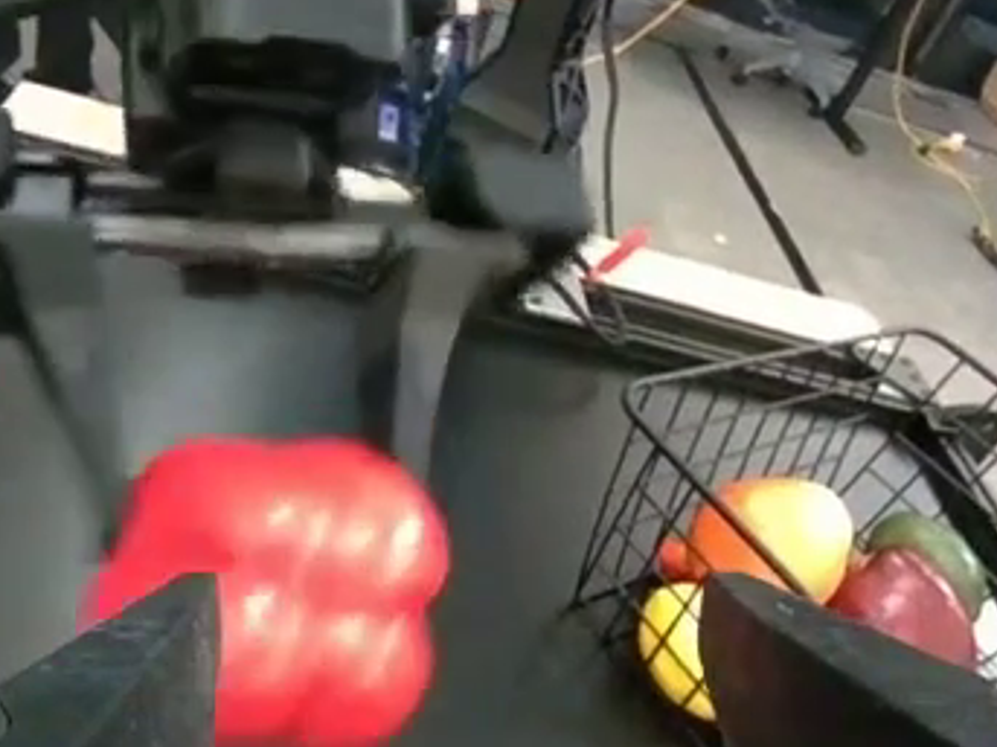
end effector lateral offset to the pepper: 3.4 cm to the left
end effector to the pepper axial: 7.0 cm
